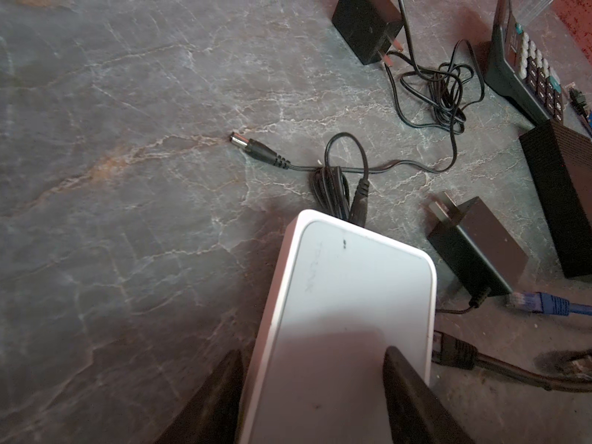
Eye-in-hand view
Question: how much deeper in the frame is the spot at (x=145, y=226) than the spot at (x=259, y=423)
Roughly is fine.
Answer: 37 millimeters

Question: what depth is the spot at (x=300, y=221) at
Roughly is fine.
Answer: 100 millimeters

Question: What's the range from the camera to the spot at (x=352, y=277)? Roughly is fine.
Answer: 99 millimeters

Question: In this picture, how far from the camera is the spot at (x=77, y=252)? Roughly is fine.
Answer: 107 millimeters

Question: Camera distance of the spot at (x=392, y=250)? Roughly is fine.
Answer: 106 millimeters

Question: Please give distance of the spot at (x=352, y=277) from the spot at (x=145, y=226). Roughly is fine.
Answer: 94 millimeters

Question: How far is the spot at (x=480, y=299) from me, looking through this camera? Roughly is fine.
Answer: 145 millimeters

